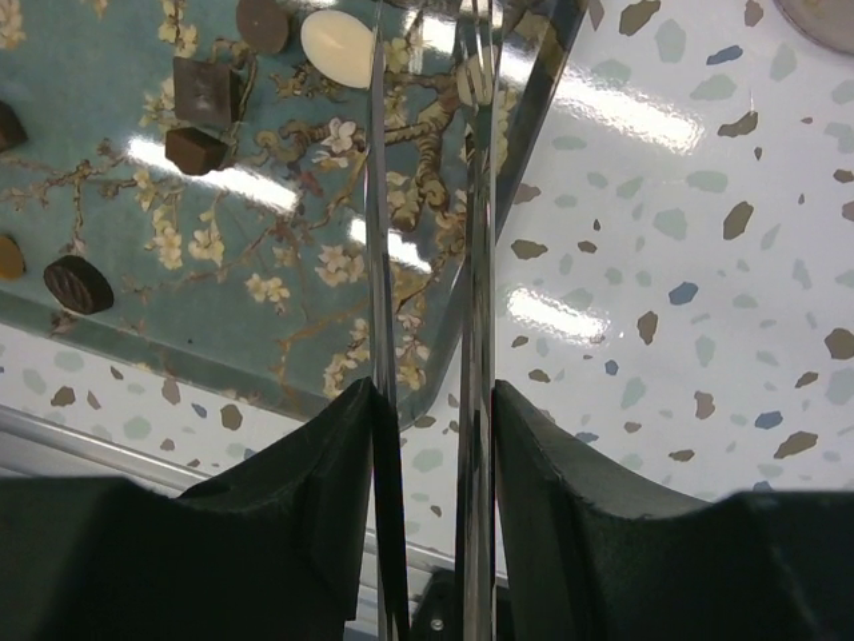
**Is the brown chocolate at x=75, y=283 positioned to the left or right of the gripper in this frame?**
left

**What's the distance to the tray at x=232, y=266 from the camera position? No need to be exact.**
29 cm

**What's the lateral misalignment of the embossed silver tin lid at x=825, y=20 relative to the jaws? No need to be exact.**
right: 18 cm

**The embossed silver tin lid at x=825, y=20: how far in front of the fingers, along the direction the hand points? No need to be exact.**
18 cm

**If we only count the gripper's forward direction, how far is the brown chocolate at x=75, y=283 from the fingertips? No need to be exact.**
12 cm

